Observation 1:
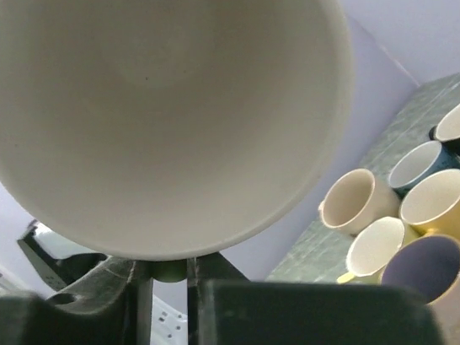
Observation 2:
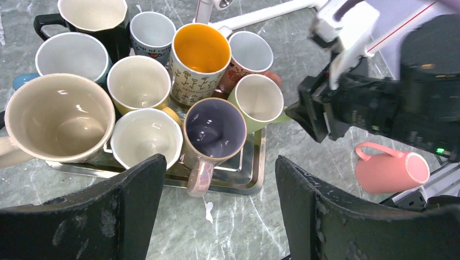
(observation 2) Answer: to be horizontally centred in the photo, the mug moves left.
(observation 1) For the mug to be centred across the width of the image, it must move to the left.
